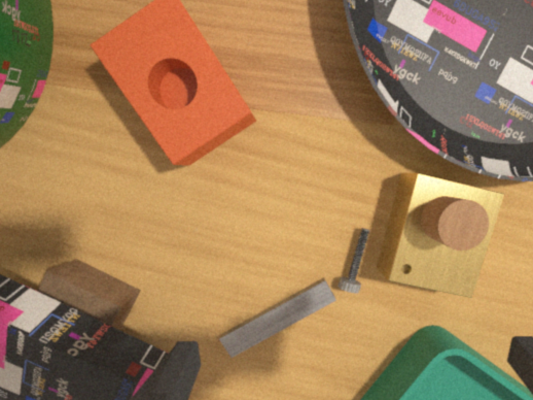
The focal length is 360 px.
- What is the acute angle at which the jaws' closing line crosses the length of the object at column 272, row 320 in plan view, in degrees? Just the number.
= 28
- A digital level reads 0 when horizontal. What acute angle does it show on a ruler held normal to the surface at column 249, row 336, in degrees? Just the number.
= 90
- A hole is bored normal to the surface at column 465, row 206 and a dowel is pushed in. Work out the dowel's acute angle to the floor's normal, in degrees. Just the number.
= 0
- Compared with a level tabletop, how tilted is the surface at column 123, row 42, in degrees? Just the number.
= 0
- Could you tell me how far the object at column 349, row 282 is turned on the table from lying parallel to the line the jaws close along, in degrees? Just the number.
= 75
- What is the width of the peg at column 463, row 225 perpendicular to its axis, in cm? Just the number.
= 3
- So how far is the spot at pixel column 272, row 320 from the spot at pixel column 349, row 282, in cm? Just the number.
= 6
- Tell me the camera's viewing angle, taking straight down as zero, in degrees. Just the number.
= 6
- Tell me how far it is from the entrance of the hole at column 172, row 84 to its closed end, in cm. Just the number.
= 2
